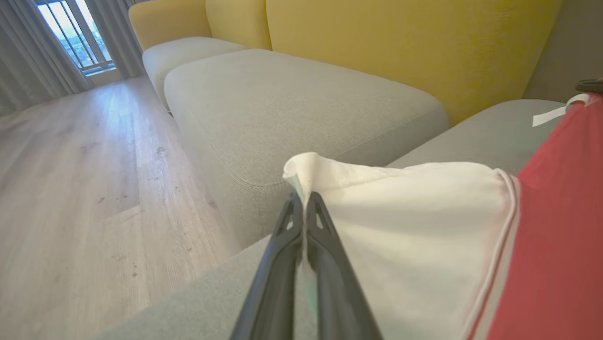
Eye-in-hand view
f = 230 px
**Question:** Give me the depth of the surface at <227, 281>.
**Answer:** 22.1 cm.

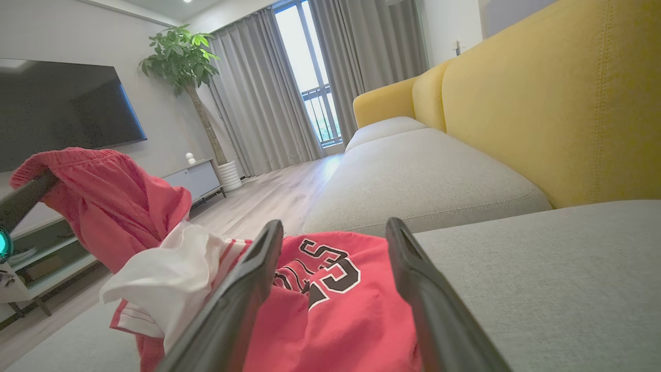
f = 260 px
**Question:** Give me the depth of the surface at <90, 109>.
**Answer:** 202.4 cm.

